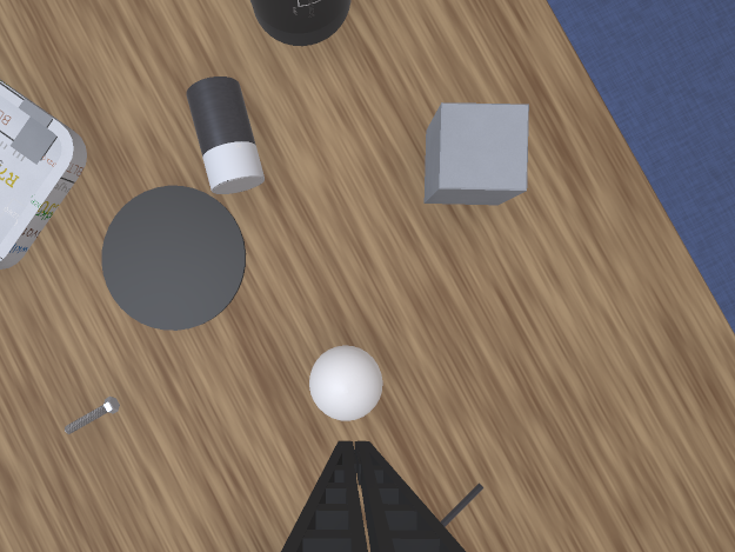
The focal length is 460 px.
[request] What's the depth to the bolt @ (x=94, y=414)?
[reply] 272 millimeters
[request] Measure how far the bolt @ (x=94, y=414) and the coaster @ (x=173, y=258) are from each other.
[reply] 110 millimeters
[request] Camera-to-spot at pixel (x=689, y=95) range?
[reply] 1161 millimeters
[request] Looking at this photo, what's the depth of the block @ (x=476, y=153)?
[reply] 249 millimeters
